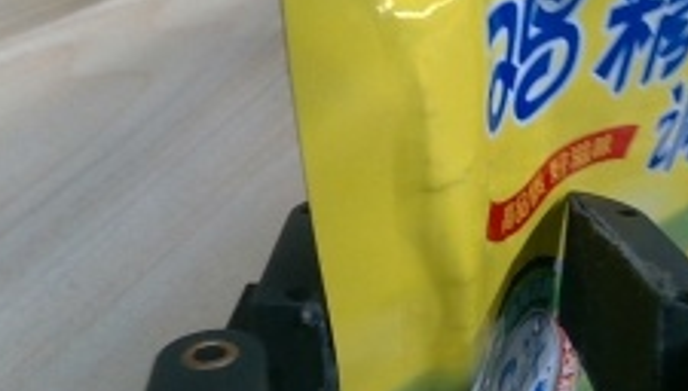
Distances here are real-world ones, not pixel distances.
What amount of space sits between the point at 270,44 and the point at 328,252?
0.186 m

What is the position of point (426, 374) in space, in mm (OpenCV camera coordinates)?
(10, 21, 79)

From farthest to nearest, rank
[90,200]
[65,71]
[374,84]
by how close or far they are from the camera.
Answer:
[65,71], [90,200], [374,84]

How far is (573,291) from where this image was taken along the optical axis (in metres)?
0.096

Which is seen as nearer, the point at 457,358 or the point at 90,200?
the point at 457,358

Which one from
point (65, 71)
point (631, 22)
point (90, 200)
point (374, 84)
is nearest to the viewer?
point (374, 84)

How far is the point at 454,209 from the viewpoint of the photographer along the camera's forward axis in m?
0.070

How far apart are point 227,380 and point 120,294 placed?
11.3 cm

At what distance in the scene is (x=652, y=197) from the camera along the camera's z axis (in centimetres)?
12.5

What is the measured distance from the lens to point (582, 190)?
9.8 centimetres

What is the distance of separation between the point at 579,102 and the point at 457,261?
0.032 metres

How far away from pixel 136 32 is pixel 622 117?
173 mm

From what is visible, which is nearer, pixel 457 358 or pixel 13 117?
pixel 457 358

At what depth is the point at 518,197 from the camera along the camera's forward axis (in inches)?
3.34

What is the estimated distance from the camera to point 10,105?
193 mm

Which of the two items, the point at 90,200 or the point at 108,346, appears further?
the point at 90,200

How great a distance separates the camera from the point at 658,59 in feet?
0.318

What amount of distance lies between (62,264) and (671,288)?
145 mm

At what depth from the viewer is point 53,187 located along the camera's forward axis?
18.2 cm

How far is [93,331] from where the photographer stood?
0.164m

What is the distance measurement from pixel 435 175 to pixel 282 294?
0.024 meters

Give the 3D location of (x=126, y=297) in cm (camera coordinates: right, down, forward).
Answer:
(-5.4, 2.6, 17.1)

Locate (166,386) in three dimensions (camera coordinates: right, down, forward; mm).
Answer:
(-17, 19, 66)
